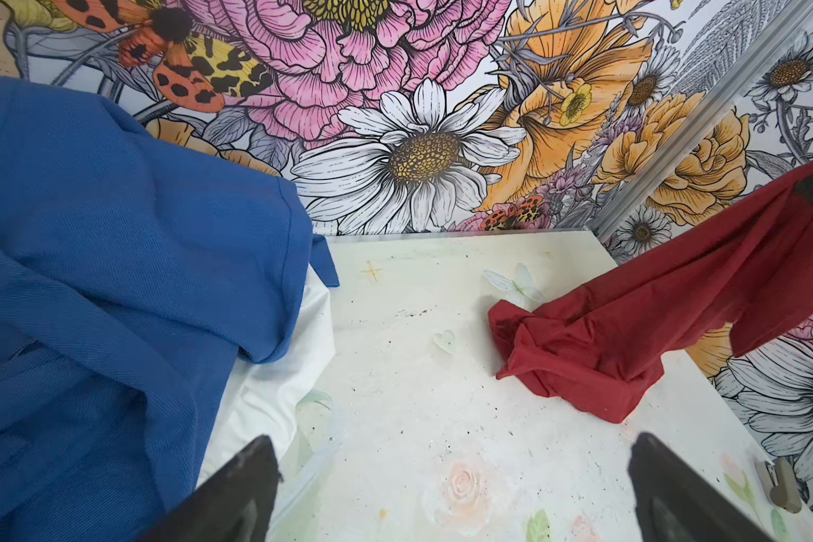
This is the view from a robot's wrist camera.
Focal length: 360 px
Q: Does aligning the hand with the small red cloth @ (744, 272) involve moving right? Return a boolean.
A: true
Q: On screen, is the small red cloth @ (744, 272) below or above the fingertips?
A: above
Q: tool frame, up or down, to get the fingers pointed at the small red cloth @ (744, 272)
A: down
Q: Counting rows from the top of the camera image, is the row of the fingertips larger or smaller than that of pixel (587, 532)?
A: smaller
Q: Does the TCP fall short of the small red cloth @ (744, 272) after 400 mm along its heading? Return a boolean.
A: false
